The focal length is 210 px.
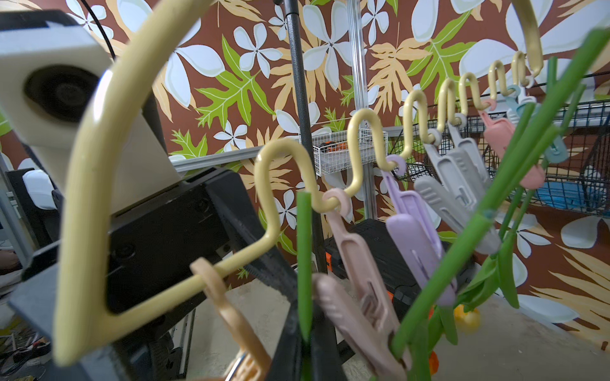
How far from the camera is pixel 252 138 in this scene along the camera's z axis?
702mm

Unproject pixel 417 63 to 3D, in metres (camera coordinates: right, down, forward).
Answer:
(0.316, -0.328, 0.592)

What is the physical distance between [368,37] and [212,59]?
0.520 meters

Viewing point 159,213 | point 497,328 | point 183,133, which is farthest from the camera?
point 183,133

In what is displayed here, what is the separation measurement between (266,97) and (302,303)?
71.0cm

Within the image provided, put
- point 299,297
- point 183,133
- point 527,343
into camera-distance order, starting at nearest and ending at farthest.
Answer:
point 299,297 → point 527,343 → point 183,133

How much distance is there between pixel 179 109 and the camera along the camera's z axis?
60.9 centimetres

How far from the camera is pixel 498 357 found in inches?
15.53

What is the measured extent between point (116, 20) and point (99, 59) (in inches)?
26.97

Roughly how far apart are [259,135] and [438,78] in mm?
527

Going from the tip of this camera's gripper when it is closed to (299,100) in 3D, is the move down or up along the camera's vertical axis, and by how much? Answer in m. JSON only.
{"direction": "up", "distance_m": 0.171}

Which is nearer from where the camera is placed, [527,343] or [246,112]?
[527,343]

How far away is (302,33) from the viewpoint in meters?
0.710

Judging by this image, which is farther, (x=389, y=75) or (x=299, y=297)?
(x=389, y=75)

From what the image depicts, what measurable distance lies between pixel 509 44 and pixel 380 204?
58.2 centimetres

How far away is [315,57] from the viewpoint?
741 mm

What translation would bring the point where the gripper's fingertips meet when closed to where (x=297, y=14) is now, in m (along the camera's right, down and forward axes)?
(-0.009, -0.265, 0.185)

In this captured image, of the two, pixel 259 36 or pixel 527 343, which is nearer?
pixel 527 343

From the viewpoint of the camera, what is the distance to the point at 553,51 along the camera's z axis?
1.195 ft

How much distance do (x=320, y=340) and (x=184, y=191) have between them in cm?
9.8

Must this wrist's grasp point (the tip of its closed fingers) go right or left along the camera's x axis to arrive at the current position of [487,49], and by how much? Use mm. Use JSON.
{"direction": "right", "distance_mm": 381}

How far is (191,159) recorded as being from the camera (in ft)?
2.071

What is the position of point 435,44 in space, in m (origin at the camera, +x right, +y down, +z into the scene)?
(0.332, -0.341, 0.538)

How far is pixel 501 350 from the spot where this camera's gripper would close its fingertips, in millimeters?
538

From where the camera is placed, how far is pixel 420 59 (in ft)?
1.908

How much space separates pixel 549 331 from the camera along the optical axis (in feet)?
1.378

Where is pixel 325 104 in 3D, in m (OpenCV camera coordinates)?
(0.079, -0.292, 0.784)
